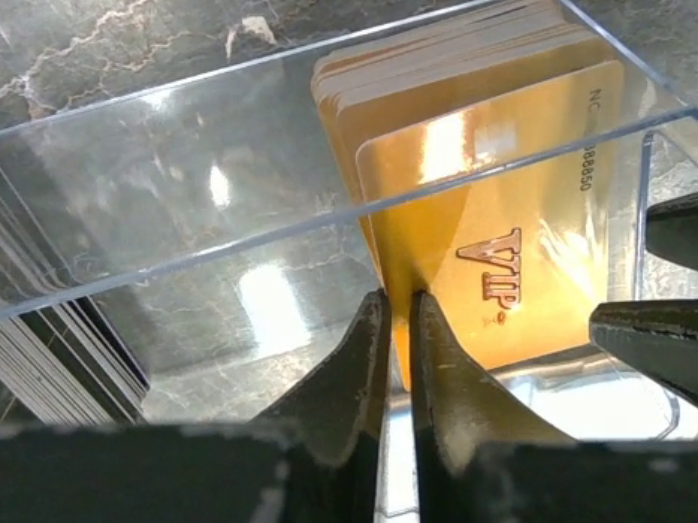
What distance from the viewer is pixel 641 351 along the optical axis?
0.12 meters

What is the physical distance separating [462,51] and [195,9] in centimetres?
5.6

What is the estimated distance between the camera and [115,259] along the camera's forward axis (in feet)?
0.57

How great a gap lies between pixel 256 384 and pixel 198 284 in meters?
0.05

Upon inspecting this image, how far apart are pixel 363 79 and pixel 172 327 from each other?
100 millimetres

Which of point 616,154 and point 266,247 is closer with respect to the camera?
point 616,154

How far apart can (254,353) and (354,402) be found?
0.12 meters

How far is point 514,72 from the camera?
119mm

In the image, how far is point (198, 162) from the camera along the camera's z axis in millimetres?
158

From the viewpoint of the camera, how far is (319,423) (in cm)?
7.9

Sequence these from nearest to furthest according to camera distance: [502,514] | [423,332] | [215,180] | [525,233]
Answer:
1. [502,514]
2. [423,332]
3. [525,233]
4. [215,180]

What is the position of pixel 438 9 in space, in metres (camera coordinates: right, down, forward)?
(0.020, -0.056, 0.140)

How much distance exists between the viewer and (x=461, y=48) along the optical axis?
12.8 cm

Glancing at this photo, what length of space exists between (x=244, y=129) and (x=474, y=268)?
6.3 cm

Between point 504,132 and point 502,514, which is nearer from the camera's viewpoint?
point 502,514

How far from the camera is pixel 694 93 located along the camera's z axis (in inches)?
6.35

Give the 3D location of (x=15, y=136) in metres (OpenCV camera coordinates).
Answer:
(-0.073, -0.028, 0.149)

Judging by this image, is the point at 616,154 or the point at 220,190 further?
the point at 220,190

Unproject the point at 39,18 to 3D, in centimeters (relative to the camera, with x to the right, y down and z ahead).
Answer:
(-6.2, -4.9, 13.3)

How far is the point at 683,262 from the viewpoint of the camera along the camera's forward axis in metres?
0.14

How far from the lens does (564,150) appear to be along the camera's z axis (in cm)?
12.1

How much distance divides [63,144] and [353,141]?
72mm

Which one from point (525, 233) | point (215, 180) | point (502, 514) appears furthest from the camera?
point (215, 180)
